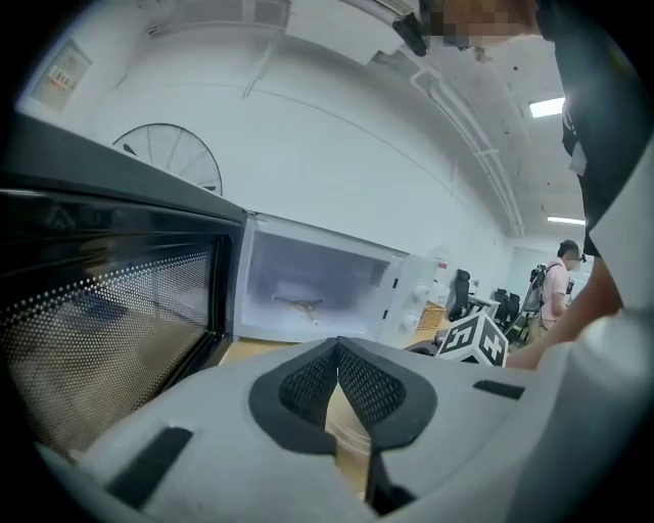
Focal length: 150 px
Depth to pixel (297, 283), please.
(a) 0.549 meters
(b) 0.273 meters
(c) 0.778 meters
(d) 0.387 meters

a

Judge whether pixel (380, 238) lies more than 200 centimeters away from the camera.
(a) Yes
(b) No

b

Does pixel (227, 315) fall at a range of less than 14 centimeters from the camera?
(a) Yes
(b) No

b

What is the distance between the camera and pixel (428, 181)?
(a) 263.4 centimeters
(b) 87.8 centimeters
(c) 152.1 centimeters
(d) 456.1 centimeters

c

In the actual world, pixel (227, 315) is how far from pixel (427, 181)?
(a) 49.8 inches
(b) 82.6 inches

b

